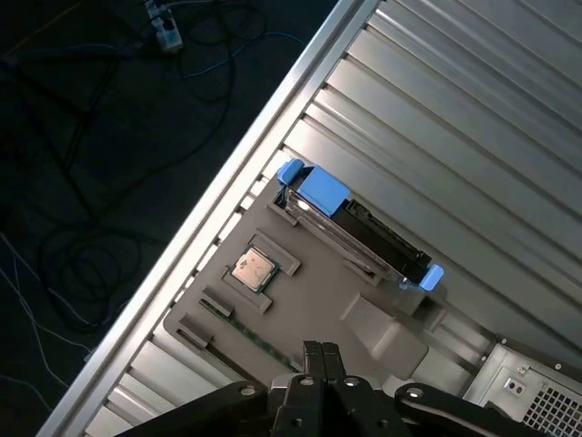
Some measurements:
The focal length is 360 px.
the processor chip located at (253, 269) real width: 0.04 m
